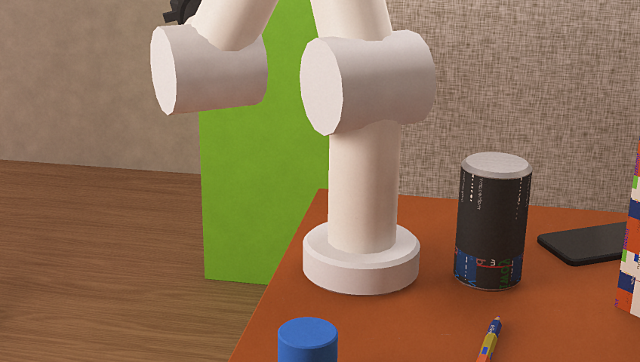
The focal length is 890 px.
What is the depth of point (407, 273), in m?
0.84
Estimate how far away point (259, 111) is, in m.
2.29
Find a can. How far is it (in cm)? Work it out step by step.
Location: (491, 221)
Edge pixels: (487, 291), (497, 152)
Apparent size = sqrt((497 - 487)^2 + (291 - 152)^2) = 139 px
True size: about 13.3 cm
Distance = focal length * true size / apparent size = 890 * 13.3 / 139 = 85.2 cm
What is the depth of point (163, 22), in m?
3.11
